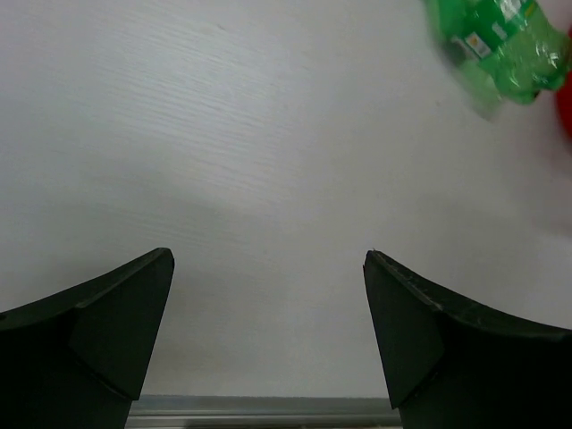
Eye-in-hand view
I need to move sideways to line up with the green bottle, and the move is 20.7 cm to the right.
Looking down the gripper's axis, the fingertips are behind the green bottle by 21.4 cm.
